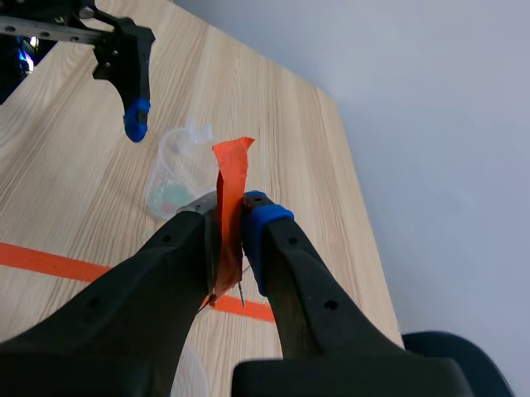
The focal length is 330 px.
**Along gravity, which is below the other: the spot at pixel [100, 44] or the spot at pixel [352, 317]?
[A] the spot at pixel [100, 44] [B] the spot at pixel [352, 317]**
[A] the spot at pixel [100, 44]

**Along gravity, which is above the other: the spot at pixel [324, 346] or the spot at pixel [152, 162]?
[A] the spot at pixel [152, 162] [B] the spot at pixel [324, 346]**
[B] the spot at pixel [324, 346]

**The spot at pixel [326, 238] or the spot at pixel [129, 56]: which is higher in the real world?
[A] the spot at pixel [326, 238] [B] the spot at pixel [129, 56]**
[B] the spot at pixel [129, 56]

